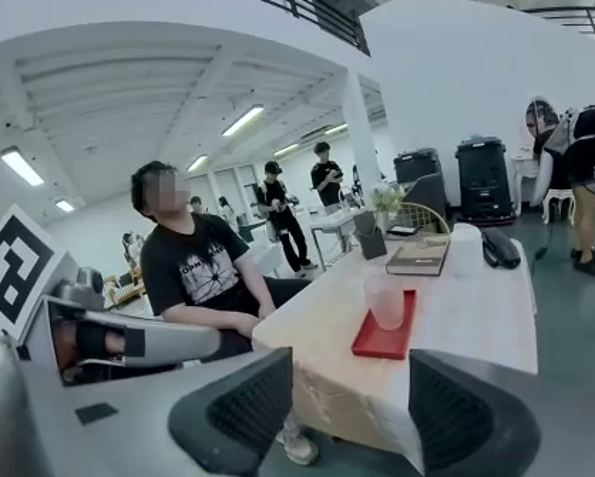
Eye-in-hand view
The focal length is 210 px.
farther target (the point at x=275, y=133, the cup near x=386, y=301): point at x=275, y=133
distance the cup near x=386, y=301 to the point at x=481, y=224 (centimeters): 263
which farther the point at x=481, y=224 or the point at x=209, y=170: point at x=209, y=170
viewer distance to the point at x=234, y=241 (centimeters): 105
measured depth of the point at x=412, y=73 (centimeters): 244
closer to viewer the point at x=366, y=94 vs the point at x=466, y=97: point at x=466, y=97
